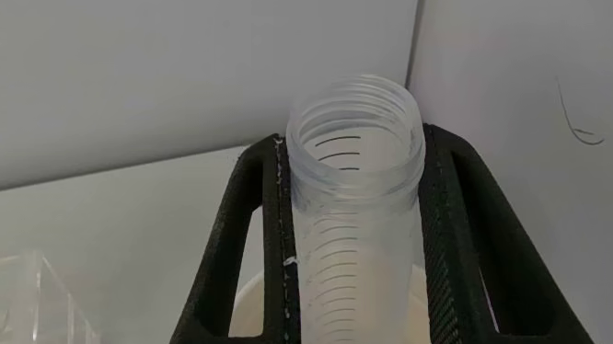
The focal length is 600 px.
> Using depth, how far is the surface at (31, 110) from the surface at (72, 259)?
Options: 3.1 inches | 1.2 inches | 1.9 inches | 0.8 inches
3.1 inches
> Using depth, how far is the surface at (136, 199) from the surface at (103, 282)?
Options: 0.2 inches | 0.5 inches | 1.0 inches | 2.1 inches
2.1 inches
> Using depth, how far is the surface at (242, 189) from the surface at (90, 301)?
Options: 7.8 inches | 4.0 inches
7.8 inches
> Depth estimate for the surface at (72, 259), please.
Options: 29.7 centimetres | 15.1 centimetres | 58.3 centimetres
29.7 centimetres
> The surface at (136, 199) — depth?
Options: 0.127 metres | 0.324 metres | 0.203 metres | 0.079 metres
0.324 metres
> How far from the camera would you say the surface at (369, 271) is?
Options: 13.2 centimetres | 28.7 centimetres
13.2 centimetres
